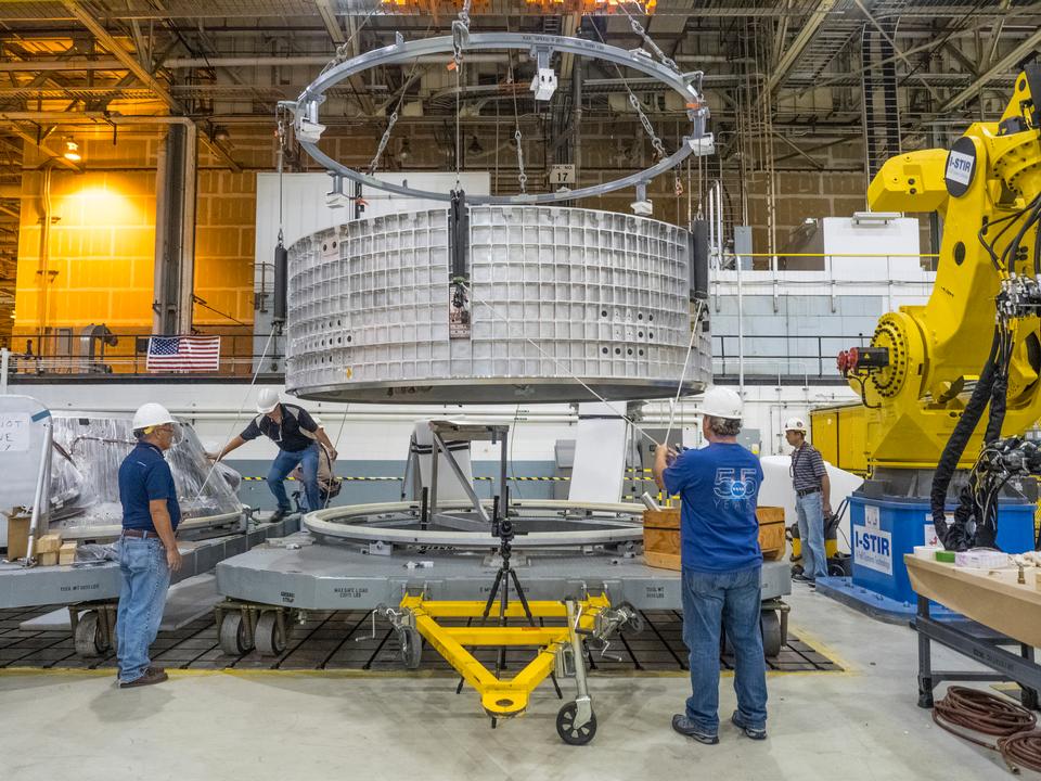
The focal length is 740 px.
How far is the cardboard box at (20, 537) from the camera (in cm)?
518.9
